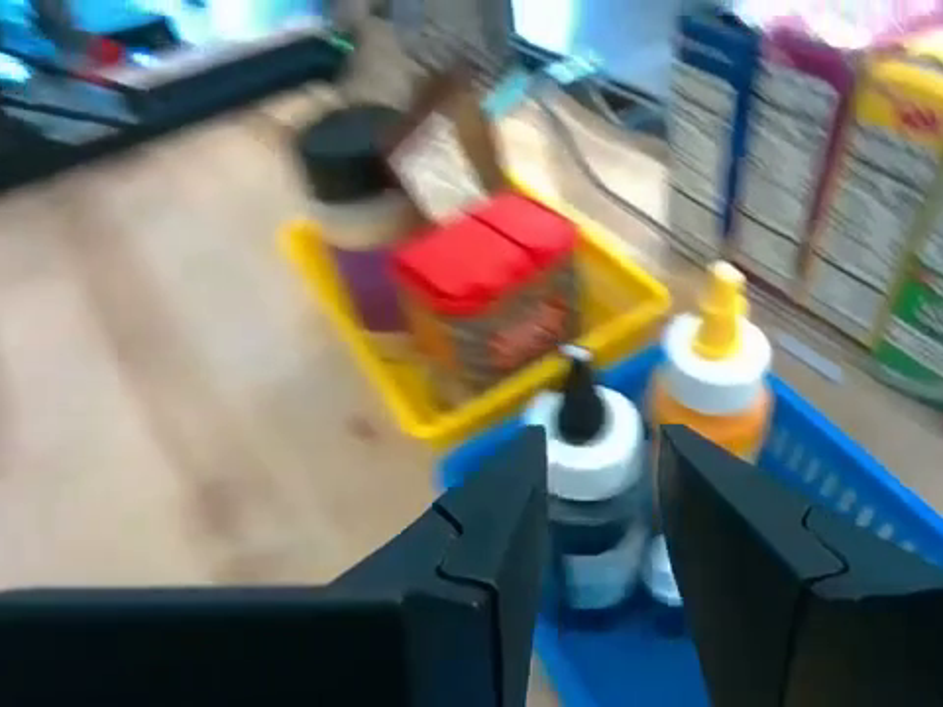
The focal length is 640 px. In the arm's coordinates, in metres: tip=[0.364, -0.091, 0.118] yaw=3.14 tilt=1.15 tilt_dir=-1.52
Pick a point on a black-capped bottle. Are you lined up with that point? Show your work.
Black-capped bottle: at (588, 462)
Going straight down, the gripper lands at: (637, 704)
Error right in the picture: about -0.006 m
Error up in the picture: about 0.024 m
Picture right, in the arm's axes = (cos(yaw), sin(yaw)) = (cos(3.14), sin(3.14)) = (-1.000, 0.002)
Picture up, in the arm's axes = (-sin(yaw), cos(yaw)) = (-0.002, -1.000)
Move = error right * picture right + error up * picture up = -0.006 * (-1.000, 0.002) + 0.024 * (-0.002, -1.000) = (0.006, -0.024) m
New position = tip + move = (0.364, -0.091) + (0.006, -0.024) = (0.370, -0.115) m
Distance to move = sqrt(0.006^2 + (-0.024)^2) = 0.025 m
Lined up (within 0.02 m)? 0.025 >= 0.02, so no
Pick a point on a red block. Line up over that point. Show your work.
Red block: at (490, 266)
Going straight down, the gripper lands at: (637, 704)
Error right in the picture: about -0.038 m
Error up in the picture: about 0.116 m
Picture right, in the arm's axes = (cos(yaw), sin(yaw)) = (cos(3.14), sin(3.14)) = (-1.000, 0.002)
Picture up, in the arm's axes = (-sin(yaw), cos(yaw)) = (-0.002, -1.000)
Move = error right * picture right + error up * picture up = -0.038 * (-1.000, 0.002) + 0.116 * (-0.002, -1.000) = (0.038, -0.116) m
New position = tip + move = (0.364, -0.091) + (0.038, -0.116) = (0.402, -0.207) m
Distance to move = sqrt(0.038^2 + (-0.116)^2) = 0.122 m
Lined up to begin with (within 0.02 m)? 0.122 >= 0.02, so no
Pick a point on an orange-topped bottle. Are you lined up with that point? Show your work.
Orange-topped bottle: at (718, 374)
Going straight down, the gripper lands at: (637, 704)
Error right in the picture: about 0.028 m
Error up in the picture: about 0.049 m
Picture right, in the arm's axes = (cos(yaw), sin(yaw)) = (cos(3.14), sin(3.14)) = (-1.000, 0.002)
Picture up, in the arm's axes = (-sin(yaw), cos(yaw)) = (-0.002, -1.000)
Move = error right * picture right + error up * picture up = 0.028 * (-1.000, 0.002) + 0.049 * (-0.002, -1.000) = (-0.028, -0.049) m
New position = tip + move = (0.364, -0.091) + (-0.028, -0.049) = (0.336, -0.140) m
Distance to move = sqrt((-0.028)^2 + (-0.049)^2) = 0.056 m
Lined up (within 0.02 m)? 0.056 >= 0.02, so no
